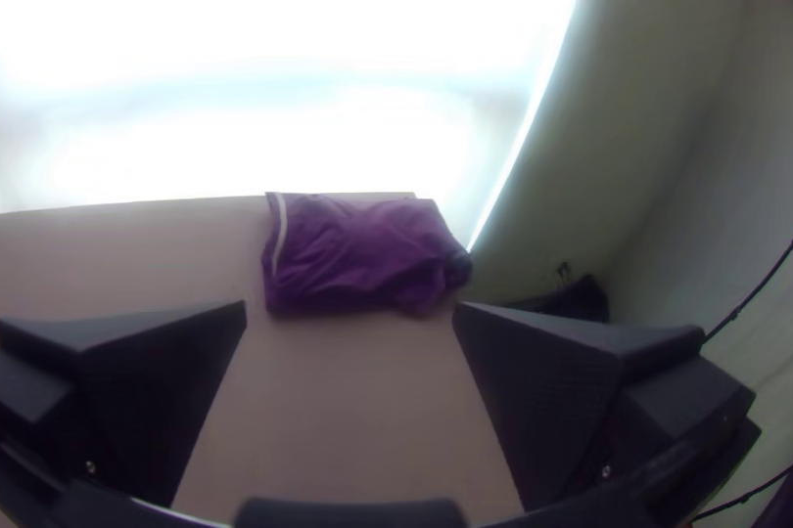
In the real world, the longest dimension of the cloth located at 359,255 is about 27.6 cm.
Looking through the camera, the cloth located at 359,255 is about 44.1 cm away.
